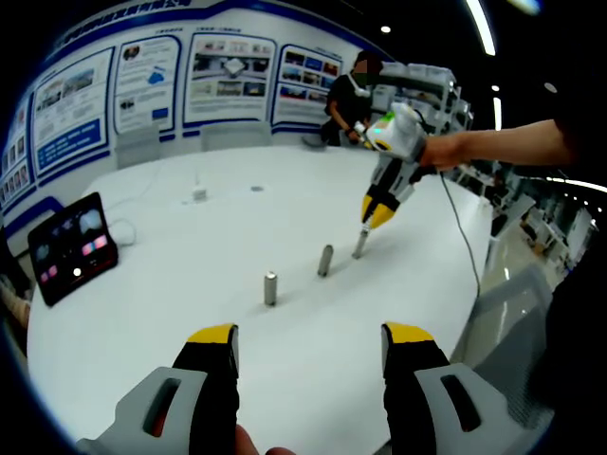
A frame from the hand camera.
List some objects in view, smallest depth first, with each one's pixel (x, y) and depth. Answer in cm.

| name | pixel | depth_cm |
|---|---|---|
| grey mesh chair | [220, 136] | 91.4 |
| white poster board | [305, 78] | 193.3 |
| small white box | [383, 96] | 216.9 |

